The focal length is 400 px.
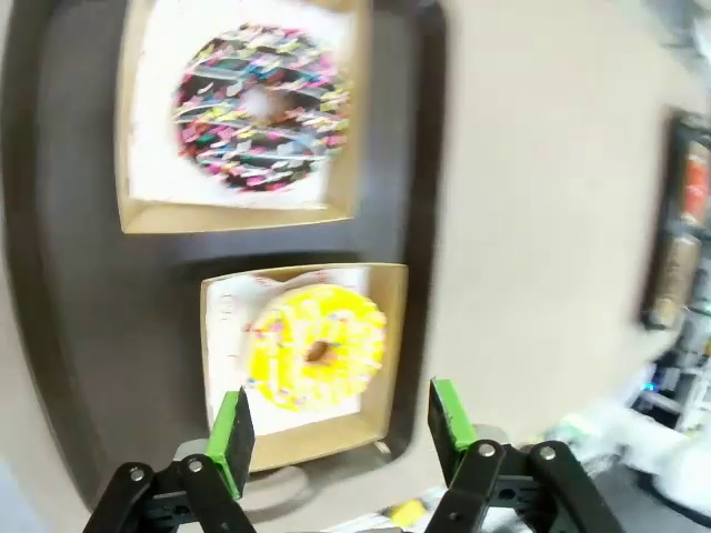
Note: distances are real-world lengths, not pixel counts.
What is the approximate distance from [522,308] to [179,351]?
1.175ft

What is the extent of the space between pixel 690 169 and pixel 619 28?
12.06 inches

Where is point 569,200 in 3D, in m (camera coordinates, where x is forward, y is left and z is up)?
(0.430, -0.266, 0.089)

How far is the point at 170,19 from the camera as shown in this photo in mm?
187

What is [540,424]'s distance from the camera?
53.7 cm

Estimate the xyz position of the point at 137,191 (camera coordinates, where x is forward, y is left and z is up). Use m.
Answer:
(0.205, 0.120, 0.047)

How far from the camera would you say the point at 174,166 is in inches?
8.53

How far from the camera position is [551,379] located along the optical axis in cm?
51.4

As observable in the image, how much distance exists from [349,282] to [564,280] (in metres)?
0.32

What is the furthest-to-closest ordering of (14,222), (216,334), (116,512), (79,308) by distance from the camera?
1. (216,334)
2. (79,308)
3. (14,222)
4. (116,512)

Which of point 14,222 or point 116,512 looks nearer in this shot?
point 116,512

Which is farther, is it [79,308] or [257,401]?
[257,401]

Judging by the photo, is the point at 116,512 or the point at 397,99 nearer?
the point at 116,512

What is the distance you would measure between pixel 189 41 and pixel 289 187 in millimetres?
111

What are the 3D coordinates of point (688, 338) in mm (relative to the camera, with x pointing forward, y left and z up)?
(1678, -1925, -358)

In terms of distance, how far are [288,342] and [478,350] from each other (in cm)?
23.9

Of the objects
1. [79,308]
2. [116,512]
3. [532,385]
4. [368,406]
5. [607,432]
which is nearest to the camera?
[116,512]

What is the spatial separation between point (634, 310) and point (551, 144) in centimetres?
44.9

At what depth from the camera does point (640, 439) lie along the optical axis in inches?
27.56

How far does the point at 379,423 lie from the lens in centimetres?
34.4

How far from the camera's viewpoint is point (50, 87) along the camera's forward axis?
178 millimetres

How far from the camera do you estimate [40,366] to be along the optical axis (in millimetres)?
206

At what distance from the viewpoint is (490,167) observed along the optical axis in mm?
353
